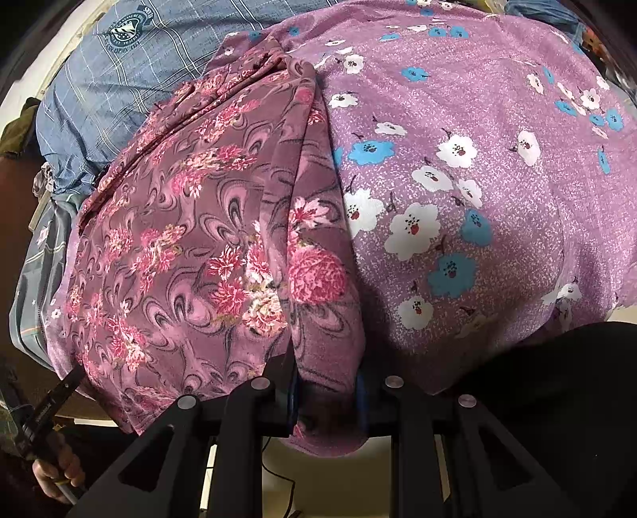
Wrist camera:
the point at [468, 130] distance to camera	11.1cm
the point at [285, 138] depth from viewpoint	12.1cm
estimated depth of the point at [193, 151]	18.2cm
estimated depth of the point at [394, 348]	9.9cm
